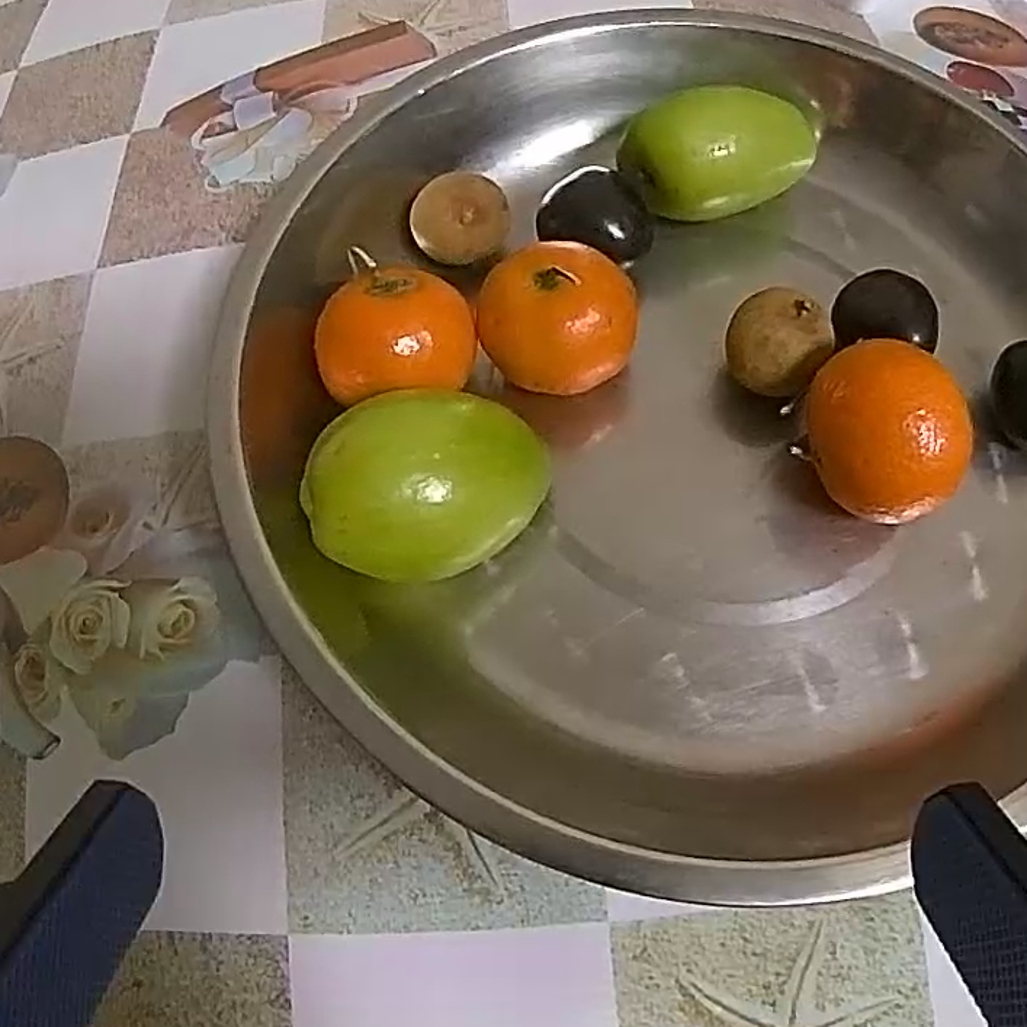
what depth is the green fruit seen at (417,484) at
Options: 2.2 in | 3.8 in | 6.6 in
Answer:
6.6 in
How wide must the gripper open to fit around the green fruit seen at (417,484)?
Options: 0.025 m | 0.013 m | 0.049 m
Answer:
0.049 m
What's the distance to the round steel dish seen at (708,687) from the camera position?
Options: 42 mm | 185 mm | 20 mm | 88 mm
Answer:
185 mm
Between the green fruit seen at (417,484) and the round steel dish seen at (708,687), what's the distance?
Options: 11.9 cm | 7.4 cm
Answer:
7.4 cm
